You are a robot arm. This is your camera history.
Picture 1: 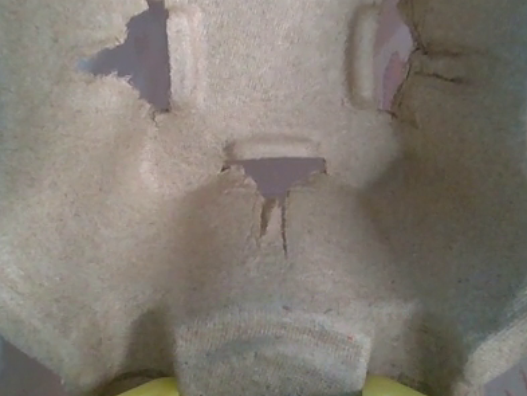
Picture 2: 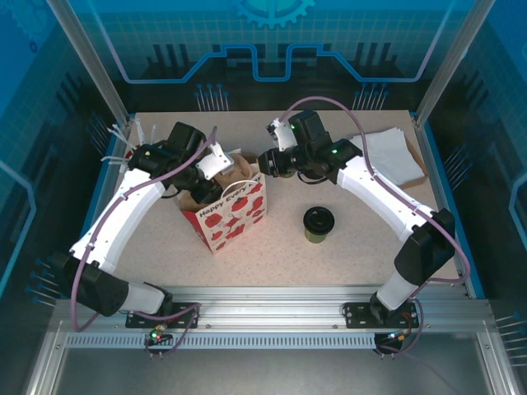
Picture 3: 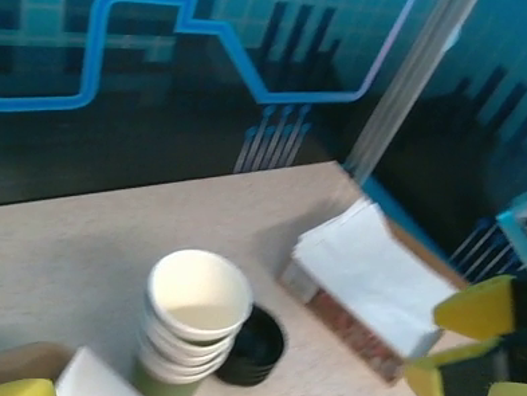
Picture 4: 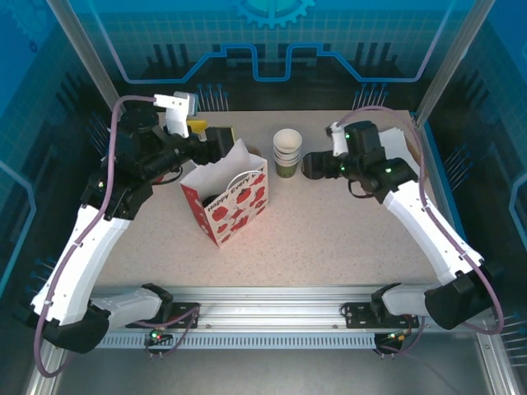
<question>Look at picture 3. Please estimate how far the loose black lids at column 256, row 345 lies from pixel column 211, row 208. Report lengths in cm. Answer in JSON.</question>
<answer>{"estimate_cm": 26.3}</answer>
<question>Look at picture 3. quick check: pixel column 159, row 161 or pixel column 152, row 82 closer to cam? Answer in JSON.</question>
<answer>{"estimate": "pixel column 152, row 82"}</answer>
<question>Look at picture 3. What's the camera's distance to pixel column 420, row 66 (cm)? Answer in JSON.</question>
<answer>{"estimate_cm": 89.0}</answer>
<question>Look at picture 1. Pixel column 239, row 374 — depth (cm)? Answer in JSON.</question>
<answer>{"estimate_cm": 8.2}</answer>
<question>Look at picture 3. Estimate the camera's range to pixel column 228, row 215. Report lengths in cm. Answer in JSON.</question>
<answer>{"estimate_cm": 79.3}</answer>
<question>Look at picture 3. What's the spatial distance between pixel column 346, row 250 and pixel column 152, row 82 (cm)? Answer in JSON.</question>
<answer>{"estimate_cm": 35.8}</answer>
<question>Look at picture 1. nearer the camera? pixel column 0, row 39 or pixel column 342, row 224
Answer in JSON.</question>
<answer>{"estimate": "pixel column 0, row 39"}</answer>
